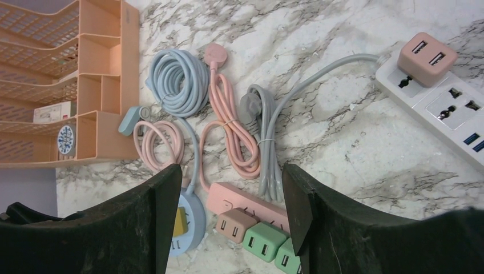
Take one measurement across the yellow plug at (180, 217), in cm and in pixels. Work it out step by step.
Real size ≈ 4.1 cm
Edges: (180, 207), (180, 235)
Size in pixels = 235 − 207 = 28 px
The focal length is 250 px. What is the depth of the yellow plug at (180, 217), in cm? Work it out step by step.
Depth = focal length × real size ÷ size in pixels = 250 × 4.1 ÷ 28 = 36.6 cm
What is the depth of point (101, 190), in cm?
54.6
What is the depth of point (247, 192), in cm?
37.6
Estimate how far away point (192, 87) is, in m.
0.39
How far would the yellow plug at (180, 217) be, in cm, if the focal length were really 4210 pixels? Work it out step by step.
Depth = focal length × real size ÷ size in pixels = 4210 × 4.1 ÷ 28 = 616.5 cm
